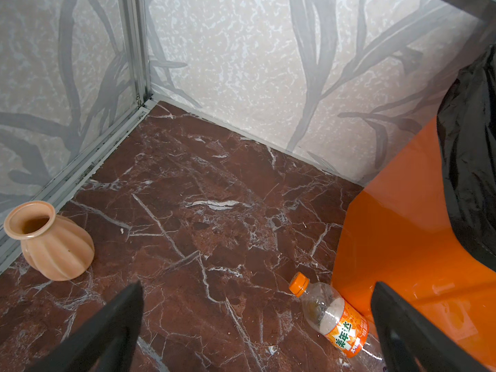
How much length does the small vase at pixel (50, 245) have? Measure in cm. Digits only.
11.4
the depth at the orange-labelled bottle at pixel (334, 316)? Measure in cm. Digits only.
32.3
